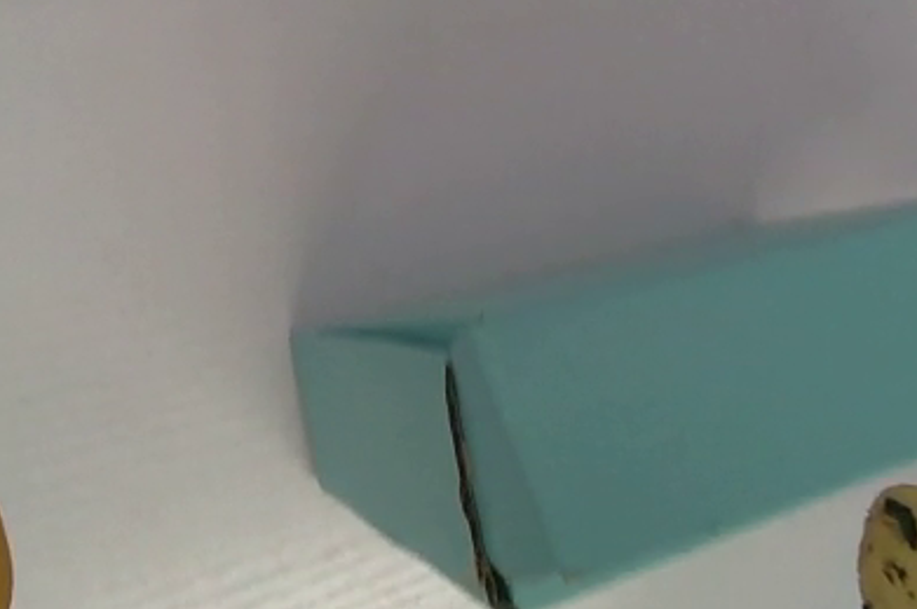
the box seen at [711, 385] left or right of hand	right
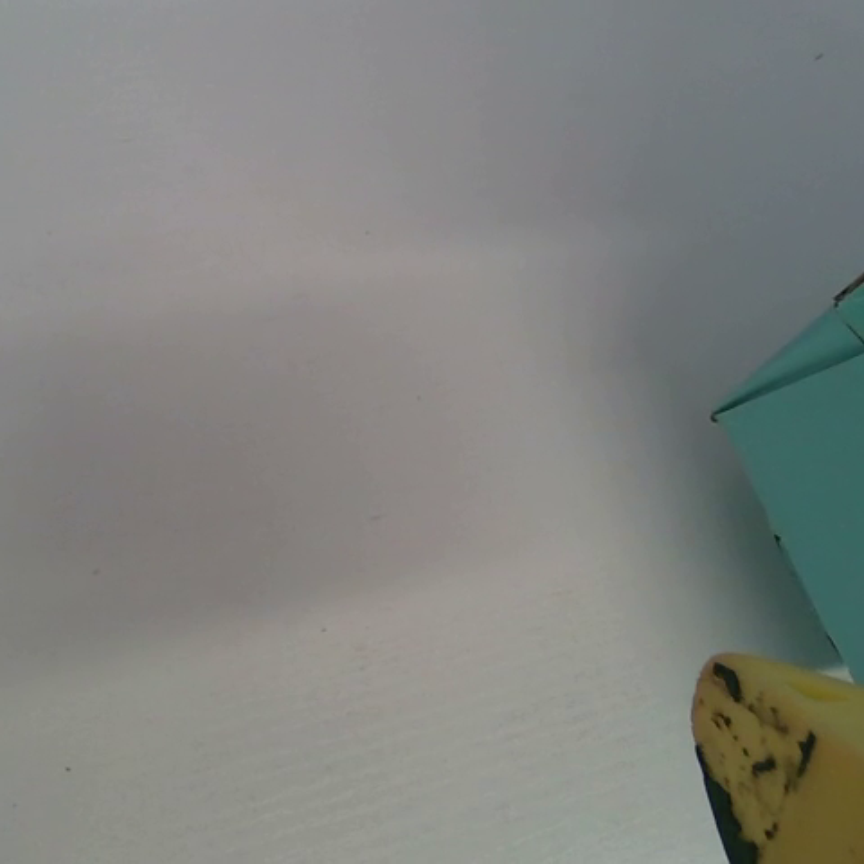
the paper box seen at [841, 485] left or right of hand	right
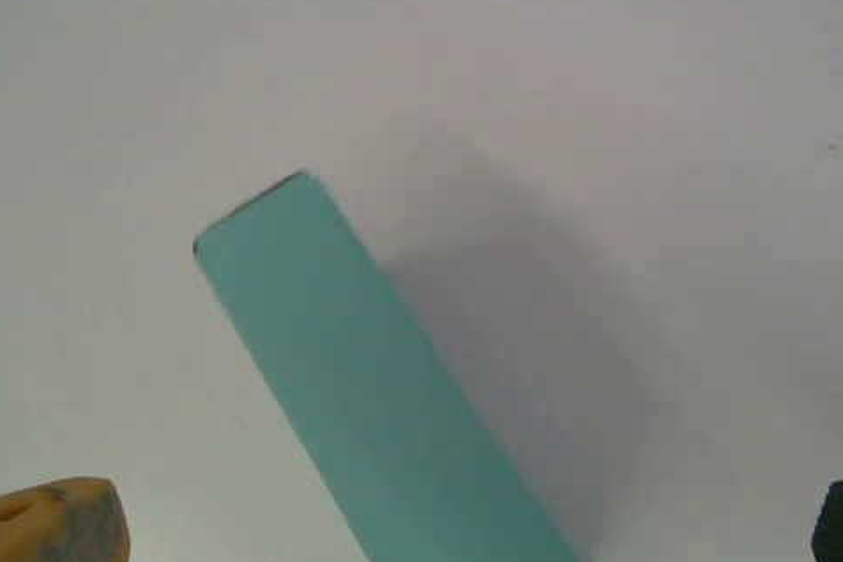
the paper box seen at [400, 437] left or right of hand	left
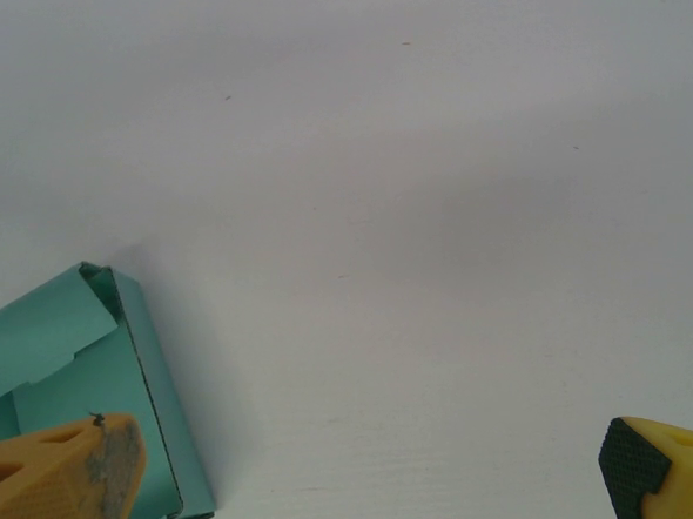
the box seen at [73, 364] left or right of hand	left
